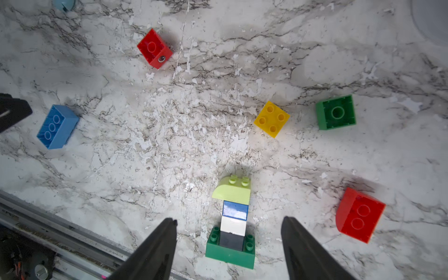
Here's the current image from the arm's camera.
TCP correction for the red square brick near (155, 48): 3.9 inches left and 3.8 inches up
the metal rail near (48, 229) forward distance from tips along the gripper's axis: 5.2 inches
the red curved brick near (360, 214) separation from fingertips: 6.8 inches
